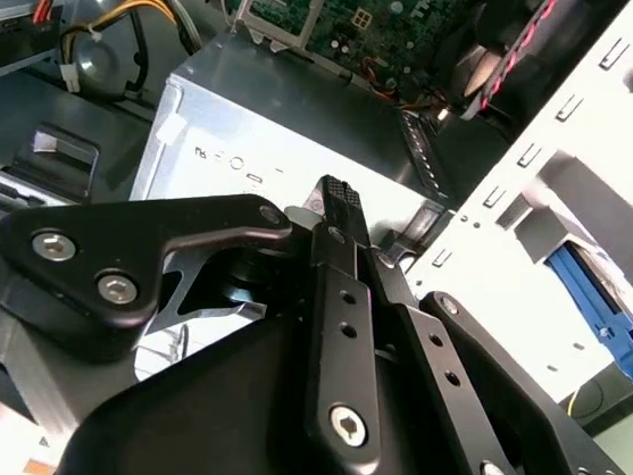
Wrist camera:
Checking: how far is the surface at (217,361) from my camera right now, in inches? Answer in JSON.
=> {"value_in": 2.9}
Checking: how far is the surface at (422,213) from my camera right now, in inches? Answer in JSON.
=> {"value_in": 8.6}
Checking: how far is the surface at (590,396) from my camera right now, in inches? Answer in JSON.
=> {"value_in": 70.4}
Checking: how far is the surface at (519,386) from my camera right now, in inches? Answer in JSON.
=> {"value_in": 3.8}
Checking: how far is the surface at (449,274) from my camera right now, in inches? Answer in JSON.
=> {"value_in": 8.7}
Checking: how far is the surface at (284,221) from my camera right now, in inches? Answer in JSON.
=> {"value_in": 4.6}
